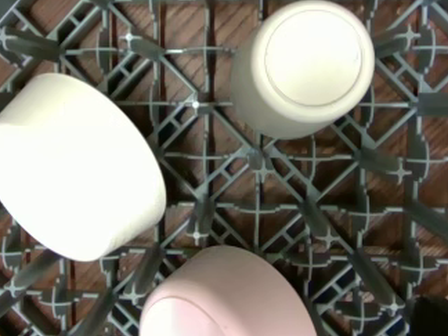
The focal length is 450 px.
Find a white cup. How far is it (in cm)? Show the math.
Position in the image: (73, 172)
Endpoints: (8, 105), (137, 234)
Apparent span = sqrt((137 - 8)^2 + (234 - 105)^2) = 182 px
Real span ≈ 10.2 cm
Depth = focal length * real span / apparent span = 450 * 10.2 / 182 = 25.2 cm
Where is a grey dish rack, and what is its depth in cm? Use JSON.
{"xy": [306, 215], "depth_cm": 31.6}
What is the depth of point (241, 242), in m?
0.341
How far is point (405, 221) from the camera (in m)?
0.333
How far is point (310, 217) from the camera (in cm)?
31.0
